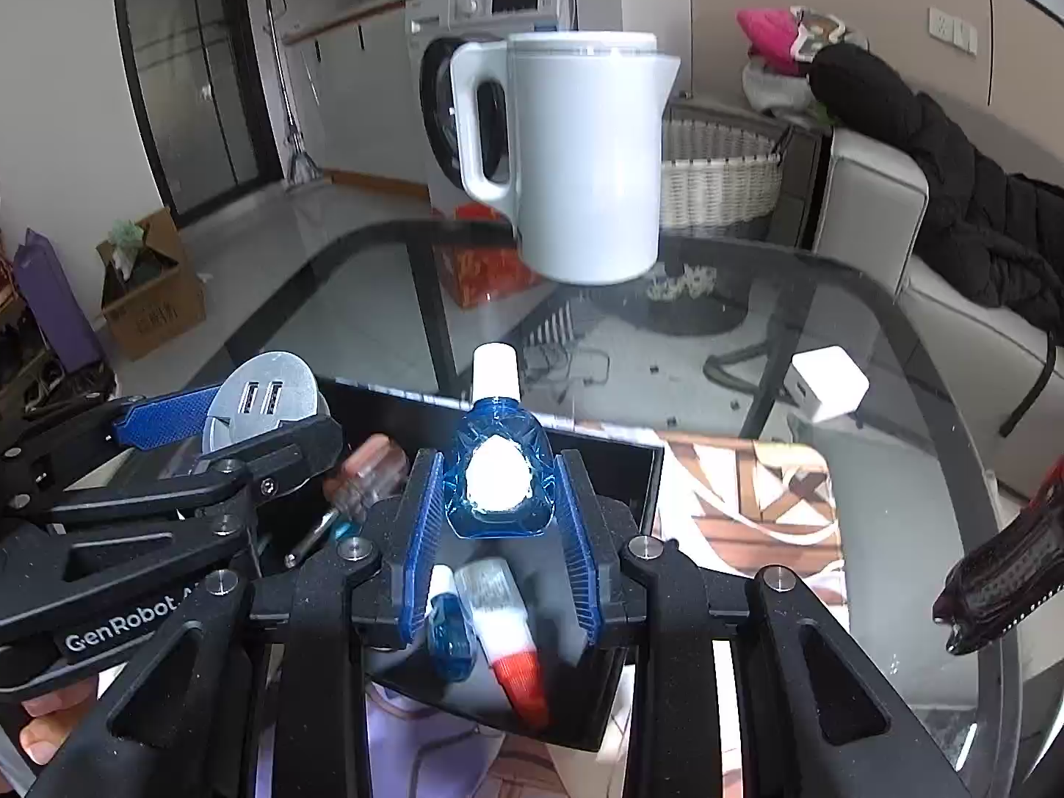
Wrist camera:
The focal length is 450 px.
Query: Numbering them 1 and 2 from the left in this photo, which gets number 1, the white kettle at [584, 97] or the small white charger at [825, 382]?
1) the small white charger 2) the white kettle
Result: 2
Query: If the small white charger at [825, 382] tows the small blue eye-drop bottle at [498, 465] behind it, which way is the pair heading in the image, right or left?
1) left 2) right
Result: 2
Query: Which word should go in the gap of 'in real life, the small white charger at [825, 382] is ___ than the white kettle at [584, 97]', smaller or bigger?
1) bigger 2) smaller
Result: 2
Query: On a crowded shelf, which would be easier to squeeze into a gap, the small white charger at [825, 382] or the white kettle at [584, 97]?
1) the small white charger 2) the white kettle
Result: 1
